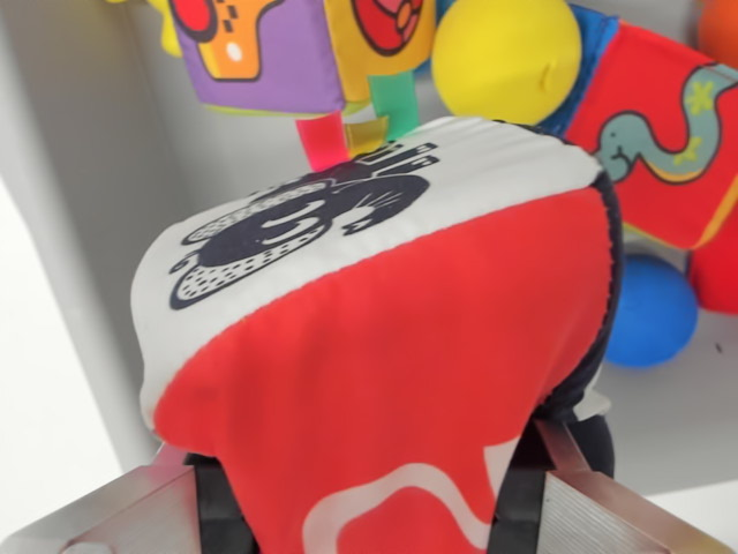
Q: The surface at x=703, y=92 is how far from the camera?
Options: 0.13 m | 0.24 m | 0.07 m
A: 0.24 m
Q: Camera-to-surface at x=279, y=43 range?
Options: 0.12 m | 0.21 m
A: 0.21 m
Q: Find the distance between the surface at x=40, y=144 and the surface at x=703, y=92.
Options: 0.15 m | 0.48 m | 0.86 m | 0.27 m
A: 0.27 m
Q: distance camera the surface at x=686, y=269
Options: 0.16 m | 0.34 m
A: 0.34 m
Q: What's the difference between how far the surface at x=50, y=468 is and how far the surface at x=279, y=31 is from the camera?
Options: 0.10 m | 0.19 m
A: 0.19 m
